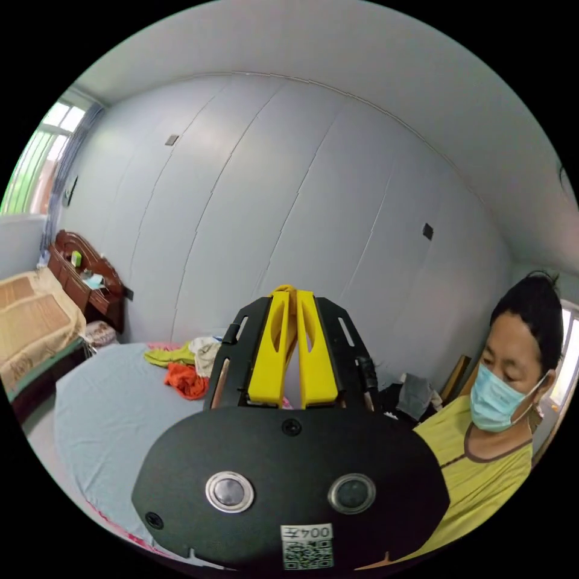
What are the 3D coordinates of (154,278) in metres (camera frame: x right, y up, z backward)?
(-1.048, 0.121, -1.033)

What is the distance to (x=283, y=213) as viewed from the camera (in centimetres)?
101.3

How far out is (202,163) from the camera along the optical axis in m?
0.886

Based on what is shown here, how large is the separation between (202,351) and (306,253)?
0.856 m

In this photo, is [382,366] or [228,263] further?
[382,366]

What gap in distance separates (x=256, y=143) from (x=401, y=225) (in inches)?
47.44

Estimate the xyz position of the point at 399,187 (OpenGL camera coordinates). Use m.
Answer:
(0.818, 0.824, -1.005)

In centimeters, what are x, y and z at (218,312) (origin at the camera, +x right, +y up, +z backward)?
(-52.1, -12.7, -111.6)

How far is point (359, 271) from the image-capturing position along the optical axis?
1118 mm

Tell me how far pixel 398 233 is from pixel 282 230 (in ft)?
2.812

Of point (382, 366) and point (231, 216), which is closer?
point (231, 216)

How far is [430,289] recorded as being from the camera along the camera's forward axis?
1174 millimetres

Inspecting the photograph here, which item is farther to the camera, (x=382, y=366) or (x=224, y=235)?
(x=382, y=366)

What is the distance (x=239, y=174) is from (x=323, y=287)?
3.112 ft

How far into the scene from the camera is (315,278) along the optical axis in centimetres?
111.1

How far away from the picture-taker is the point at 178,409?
1.929 ft

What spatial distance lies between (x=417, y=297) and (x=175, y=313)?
1.899 meters

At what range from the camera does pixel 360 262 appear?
1.106 metres

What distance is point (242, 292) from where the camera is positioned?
3.609 ft

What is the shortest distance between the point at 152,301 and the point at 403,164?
7.520 feet

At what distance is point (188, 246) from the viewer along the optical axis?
101.1cm
